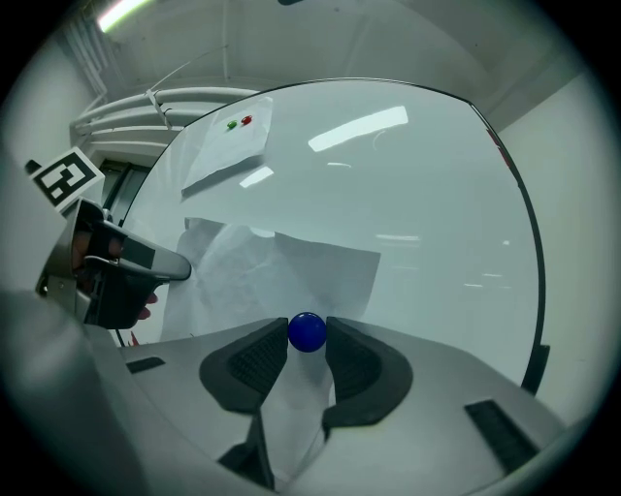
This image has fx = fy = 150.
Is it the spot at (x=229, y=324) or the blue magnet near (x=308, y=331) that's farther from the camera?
The spot at (x=229, y=324) is the more distant one.
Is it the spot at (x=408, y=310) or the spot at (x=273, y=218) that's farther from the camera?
The spot at (x=273, y=218) is the more distant one.
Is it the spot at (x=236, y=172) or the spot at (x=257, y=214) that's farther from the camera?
The spot at (x=236, y=172) is the more distant one.
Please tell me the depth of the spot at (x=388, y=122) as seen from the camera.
I'd estimate 18.2 cm.
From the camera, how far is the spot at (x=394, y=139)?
It's roughly 16.8 cm from the lens.
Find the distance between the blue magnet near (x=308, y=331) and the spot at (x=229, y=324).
Somewhere around 9.7 cm.
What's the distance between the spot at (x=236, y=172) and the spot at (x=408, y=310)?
Roughly 29.2 cm.
